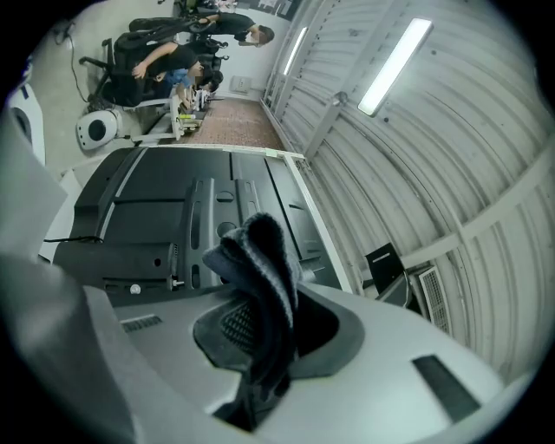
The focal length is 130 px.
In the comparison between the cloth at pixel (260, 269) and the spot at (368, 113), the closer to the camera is the cloth at pixel (260, 269).
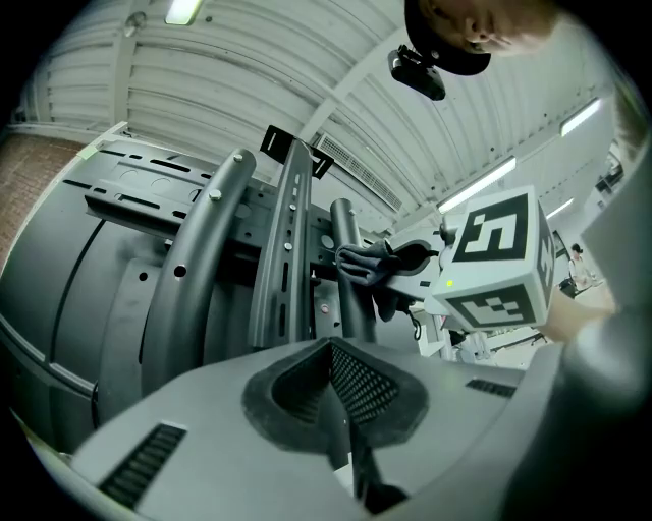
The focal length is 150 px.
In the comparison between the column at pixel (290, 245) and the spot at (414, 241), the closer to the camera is the spot at (414, 241).
